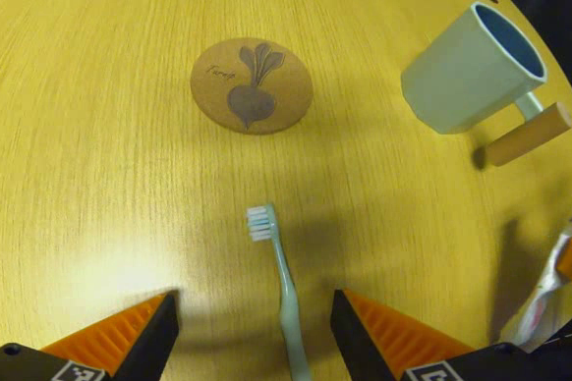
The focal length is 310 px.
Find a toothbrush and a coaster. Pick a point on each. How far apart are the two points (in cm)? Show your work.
Toothbrush: pixel (260, 215), depth: about 17.3 cm
Coaster: pixel (252, 78), depth: about 20.6 cm
Gap in the image plane: about 10.1 cm
Depth gap = 20.6 - 17.3 = 3.3 cm
Distance = sqrt(gap in the image plane^2 + depth gap^2) = sqrt(10.1^2 + 3.3^2) = 10.6 cm
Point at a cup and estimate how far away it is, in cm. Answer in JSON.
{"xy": [479, 73], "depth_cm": 15.5}
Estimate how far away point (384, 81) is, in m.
0.232
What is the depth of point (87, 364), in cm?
7.5
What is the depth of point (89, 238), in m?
0.151
